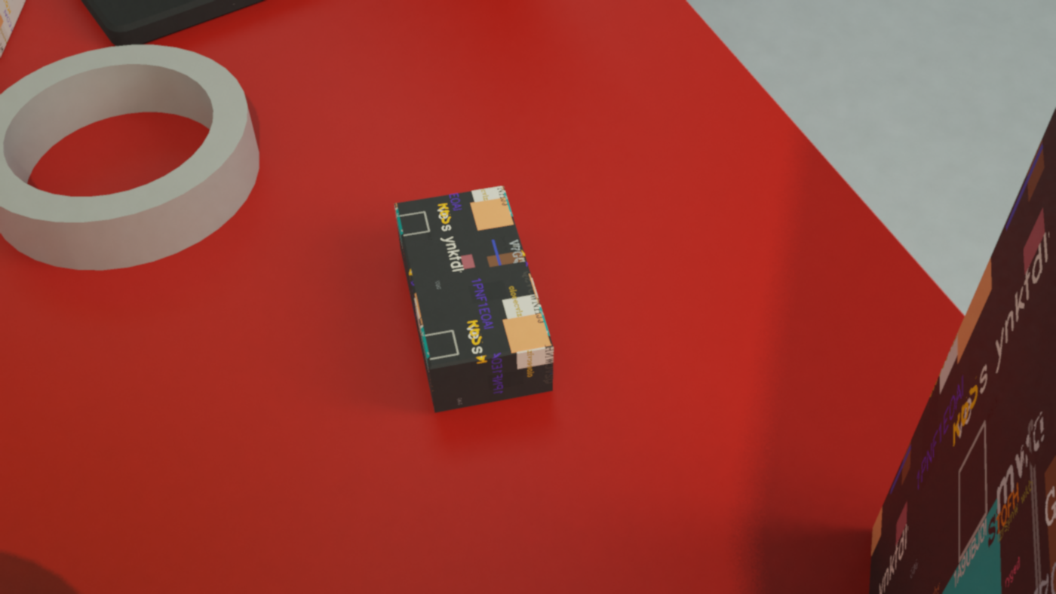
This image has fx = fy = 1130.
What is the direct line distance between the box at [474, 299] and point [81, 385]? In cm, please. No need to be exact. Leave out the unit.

13

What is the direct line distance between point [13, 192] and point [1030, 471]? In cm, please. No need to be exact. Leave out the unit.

34

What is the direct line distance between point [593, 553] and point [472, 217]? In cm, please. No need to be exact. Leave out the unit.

12

